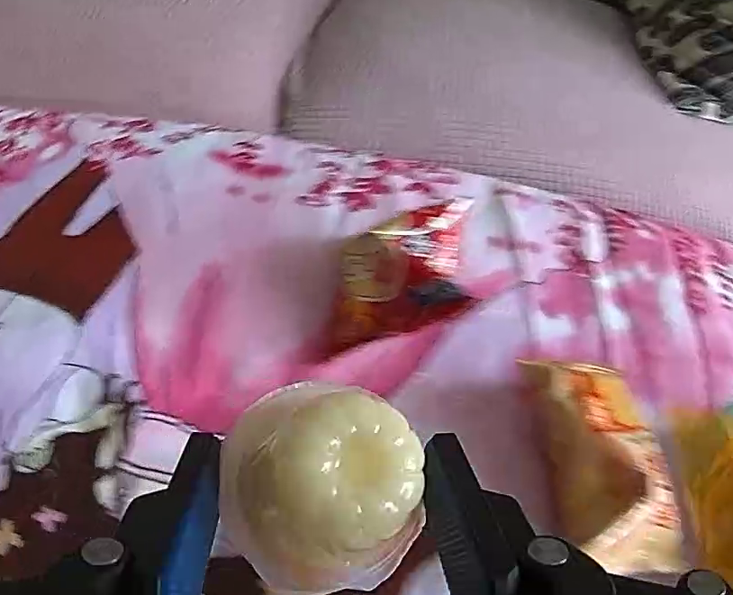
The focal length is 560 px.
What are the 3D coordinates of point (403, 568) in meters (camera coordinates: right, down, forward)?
(0.016, 0.101, 0.189)

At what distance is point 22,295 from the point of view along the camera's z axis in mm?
225

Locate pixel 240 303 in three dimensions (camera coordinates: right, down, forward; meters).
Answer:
(-0.058, 0.003, 0.252)

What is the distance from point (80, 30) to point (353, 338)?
0.442 m

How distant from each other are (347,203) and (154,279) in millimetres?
119

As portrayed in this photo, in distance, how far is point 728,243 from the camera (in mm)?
380

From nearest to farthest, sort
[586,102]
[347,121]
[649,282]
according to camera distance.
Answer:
[649,282], [347,121], [586,102]

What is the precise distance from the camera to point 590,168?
39.4 centimetres

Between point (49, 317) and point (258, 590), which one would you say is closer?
point (258, 590)

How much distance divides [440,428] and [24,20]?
0.575m

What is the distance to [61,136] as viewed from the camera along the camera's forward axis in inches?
12.39

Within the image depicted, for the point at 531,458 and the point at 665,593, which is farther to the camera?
the point at 531,458

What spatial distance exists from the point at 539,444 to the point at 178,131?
11.23 inches

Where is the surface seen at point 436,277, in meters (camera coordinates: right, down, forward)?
(0.028, -0.008, 0.221)

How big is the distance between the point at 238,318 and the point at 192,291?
2.6 cm

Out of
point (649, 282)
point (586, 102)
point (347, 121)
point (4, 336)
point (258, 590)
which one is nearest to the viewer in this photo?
point (258, 590)

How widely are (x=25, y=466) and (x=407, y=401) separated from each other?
0.535 ft

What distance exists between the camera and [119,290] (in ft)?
0.787

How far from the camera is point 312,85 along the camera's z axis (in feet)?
1.466

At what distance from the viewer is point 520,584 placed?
0.074m

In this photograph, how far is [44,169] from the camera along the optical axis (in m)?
0.288

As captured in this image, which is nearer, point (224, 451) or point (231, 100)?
point (224, 451)

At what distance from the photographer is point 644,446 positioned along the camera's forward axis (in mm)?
200
